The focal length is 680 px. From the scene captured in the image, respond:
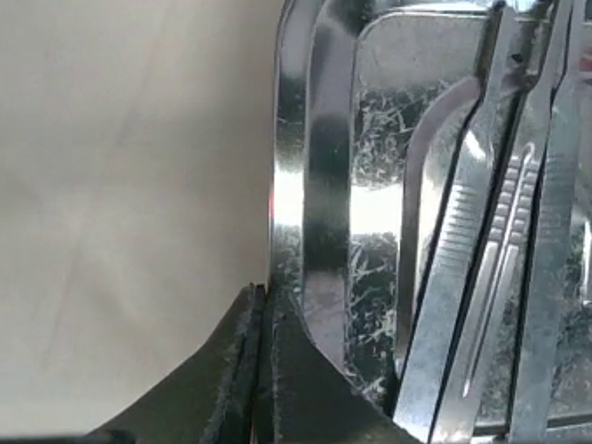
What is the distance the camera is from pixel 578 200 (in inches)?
6.47

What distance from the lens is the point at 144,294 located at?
0.655 ft

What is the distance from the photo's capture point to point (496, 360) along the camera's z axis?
16.7 centimetres

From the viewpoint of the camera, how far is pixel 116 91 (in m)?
0.170

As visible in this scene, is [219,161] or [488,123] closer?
[488,123]

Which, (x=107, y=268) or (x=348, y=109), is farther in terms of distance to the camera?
(x=107, y=268)

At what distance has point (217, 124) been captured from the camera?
0.585 feet

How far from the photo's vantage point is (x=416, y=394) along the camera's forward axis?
6.42 inches

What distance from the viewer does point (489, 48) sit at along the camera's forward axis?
0.150 metres

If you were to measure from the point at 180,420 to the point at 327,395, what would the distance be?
0.019 metres

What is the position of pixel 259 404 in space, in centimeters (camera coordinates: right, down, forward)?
(-0.5, 2.3, 8.6)

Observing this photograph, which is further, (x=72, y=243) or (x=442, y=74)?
(x=72, y=243)

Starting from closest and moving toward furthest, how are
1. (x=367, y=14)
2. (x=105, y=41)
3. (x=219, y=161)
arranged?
(x=367, y=14) → (x=105, y=41) → (x=219, y=161)

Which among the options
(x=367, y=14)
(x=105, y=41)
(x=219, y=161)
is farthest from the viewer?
(x=219, y=161)

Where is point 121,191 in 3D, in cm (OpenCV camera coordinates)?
(-4.7, -0.8, 18.3)

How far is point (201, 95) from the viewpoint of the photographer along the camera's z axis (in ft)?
0.570

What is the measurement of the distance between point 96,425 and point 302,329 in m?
0.131

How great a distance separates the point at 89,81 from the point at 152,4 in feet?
0.081

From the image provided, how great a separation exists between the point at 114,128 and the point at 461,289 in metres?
0.095

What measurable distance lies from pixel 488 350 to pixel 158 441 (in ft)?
0.366

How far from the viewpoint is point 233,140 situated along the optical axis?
0.181 meters

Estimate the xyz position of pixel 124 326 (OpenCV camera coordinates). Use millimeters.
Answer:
(-50, 30, 204)

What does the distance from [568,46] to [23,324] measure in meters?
0.163
